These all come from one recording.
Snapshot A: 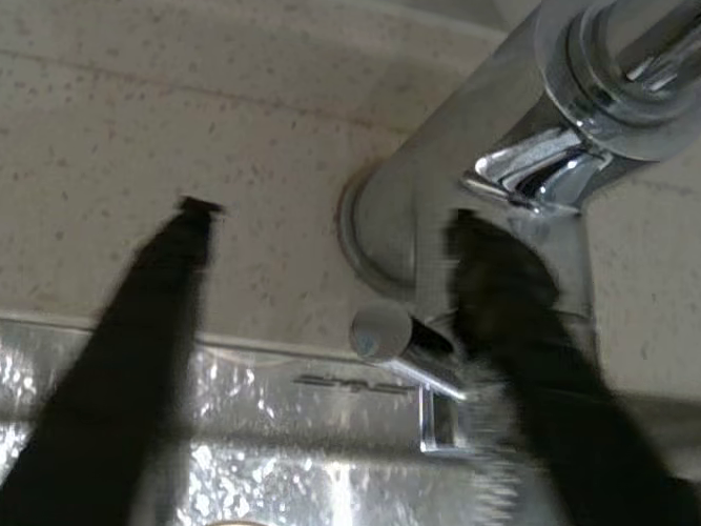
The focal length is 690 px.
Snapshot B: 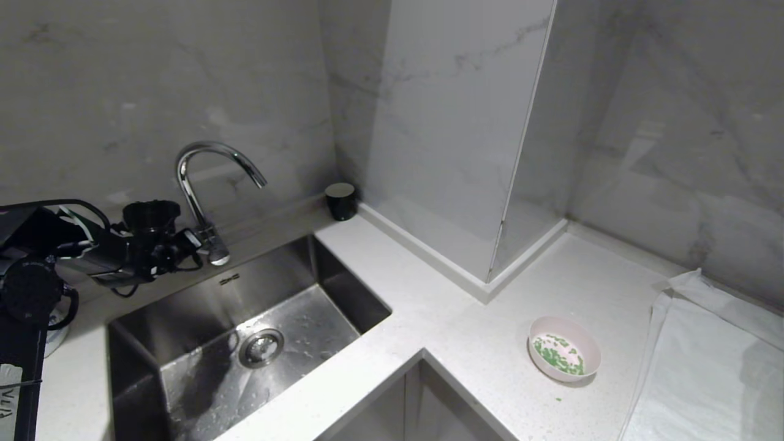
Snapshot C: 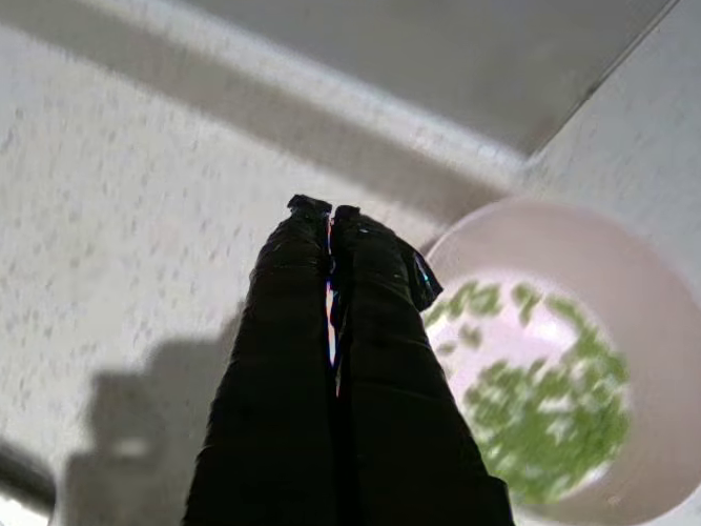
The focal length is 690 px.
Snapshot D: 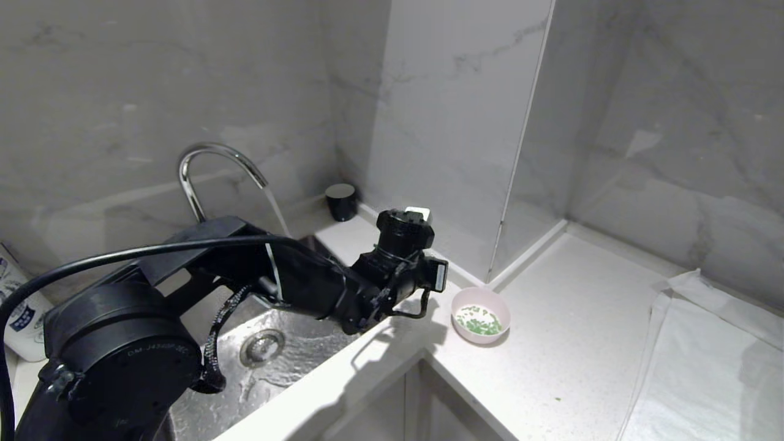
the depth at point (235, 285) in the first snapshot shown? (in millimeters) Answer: 222 mm
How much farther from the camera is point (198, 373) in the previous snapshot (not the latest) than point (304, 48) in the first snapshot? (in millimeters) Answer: 46 mm
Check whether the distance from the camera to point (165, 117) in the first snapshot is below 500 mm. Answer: yep
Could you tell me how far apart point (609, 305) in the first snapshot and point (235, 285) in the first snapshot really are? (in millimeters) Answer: 150 mm
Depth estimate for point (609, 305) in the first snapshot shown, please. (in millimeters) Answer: 282 mm
